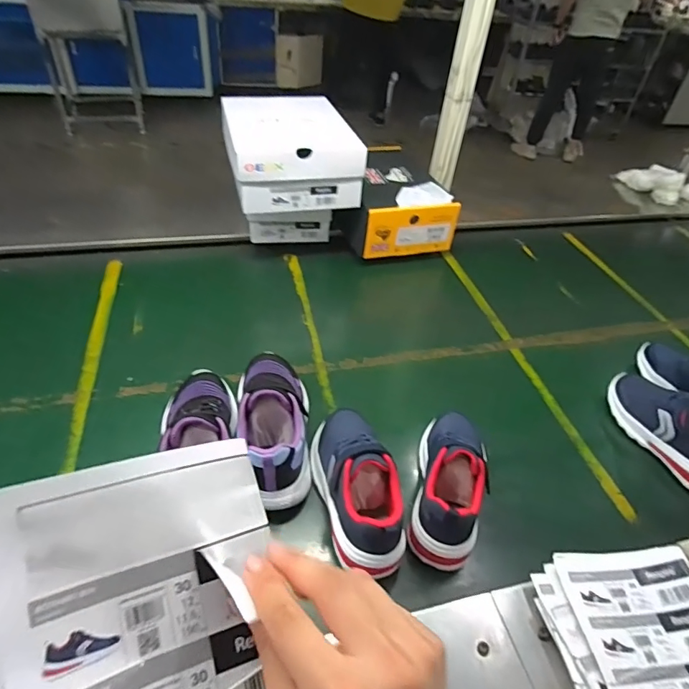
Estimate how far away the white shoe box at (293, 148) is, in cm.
92.6
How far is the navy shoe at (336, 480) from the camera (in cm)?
54.3
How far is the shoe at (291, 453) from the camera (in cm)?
60.1
